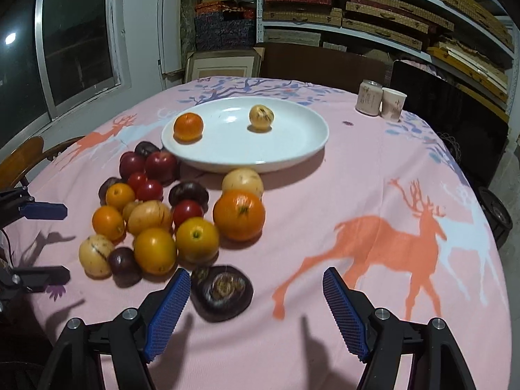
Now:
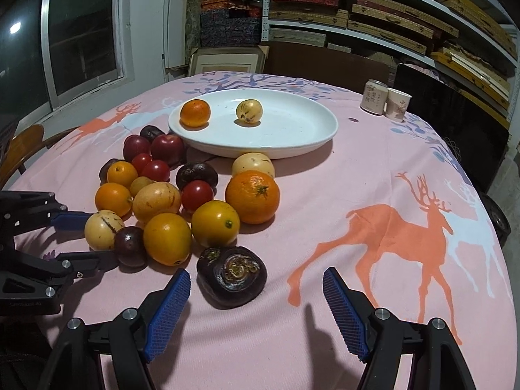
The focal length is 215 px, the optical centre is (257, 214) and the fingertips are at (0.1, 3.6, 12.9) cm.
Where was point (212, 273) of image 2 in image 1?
[201, 291]
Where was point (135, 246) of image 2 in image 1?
[127, 263]
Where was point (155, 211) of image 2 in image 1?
[147, 227]
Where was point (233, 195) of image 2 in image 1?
[219, 214]
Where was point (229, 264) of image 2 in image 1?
[217, 282]
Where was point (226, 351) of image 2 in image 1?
[216, 360]
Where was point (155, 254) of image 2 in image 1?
[147, 265]
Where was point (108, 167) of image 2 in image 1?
[106, 188]
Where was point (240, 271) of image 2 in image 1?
[227, 288]
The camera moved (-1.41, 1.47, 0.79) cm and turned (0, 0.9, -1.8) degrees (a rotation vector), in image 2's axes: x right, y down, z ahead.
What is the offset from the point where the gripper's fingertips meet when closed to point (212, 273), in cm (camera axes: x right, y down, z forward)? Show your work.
Same point in image 1: (201, 291)
Lens distortion: too large to triangulate
Depth ~ 13.1 cm
Right of the camera ~ -2.9 cm
Down from the camera ~ 3.7 cm
Offset = (right, down, depth) - fingertips = (-2.9, 3.7, 13.1) - (0.1, 3.6, 12.9) = (-3.0, 0.1, 0.2) cm
If I closed now, would that point be between the fingertips? maybe
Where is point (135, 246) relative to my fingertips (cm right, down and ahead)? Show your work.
Same point in image 1: (127, 263)
Lens distortion: too large to triangulate
Depth ~ 14.0 cm
Right of the camera ~ -9.1 cm
Down from the camera ~ 2.4 cm
Offset = (right, down, depth) - fingertips = (-9.1, 2.4, 14.0) - (0.1, 3.6, 12.9) = (-9.2, -1.2, 1.1) cm
If I closed now, would that point be between the fingertips? no
